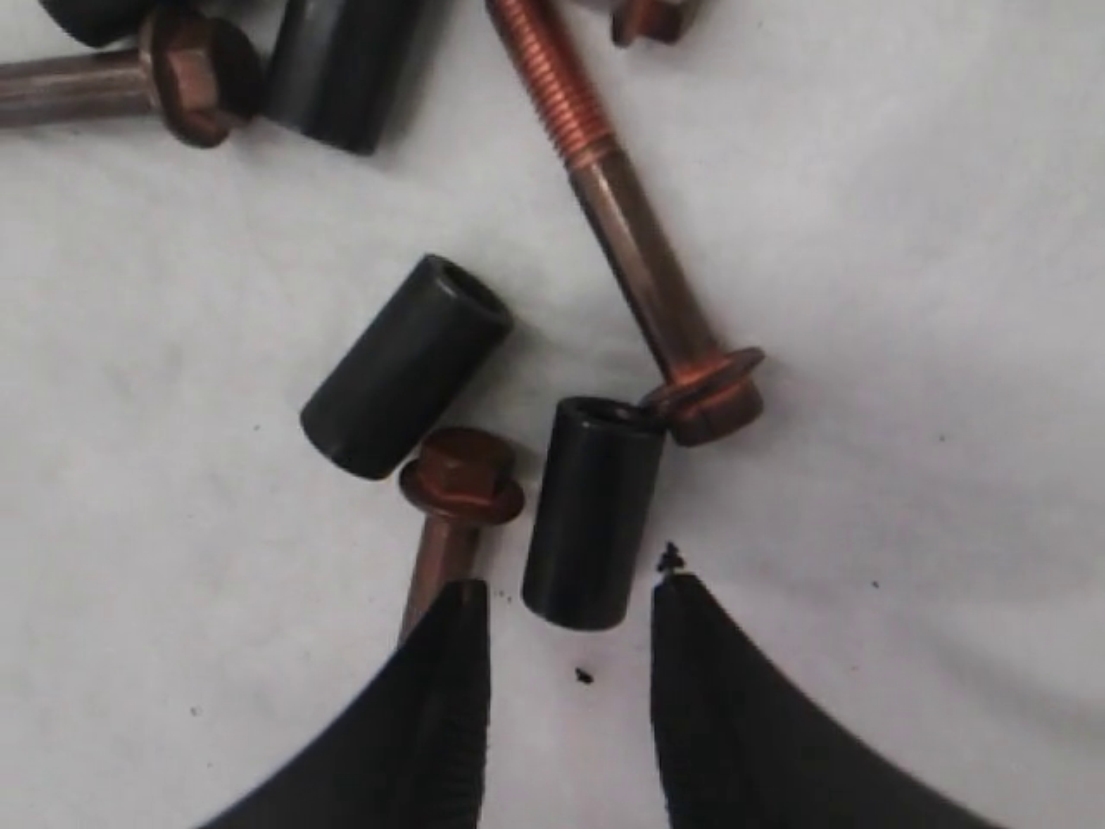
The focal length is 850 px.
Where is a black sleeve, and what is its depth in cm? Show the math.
Pixel: (591, 501)
Opposite edges: (570, 627), (615, 402)
Apparent size = √((615 − 570)² + (627 − 402)²) = 229 px
True size ≈ 3.6 cm
Distance from the camera = focal length × true size / apparent size = 850 × 3.6 / 229 = 13.4 cm
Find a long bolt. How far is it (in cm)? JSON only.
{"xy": [622, 215], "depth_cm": 12.5}
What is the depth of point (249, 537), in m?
0.154
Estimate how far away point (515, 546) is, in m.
0.149
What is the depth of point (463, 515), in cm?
13.2
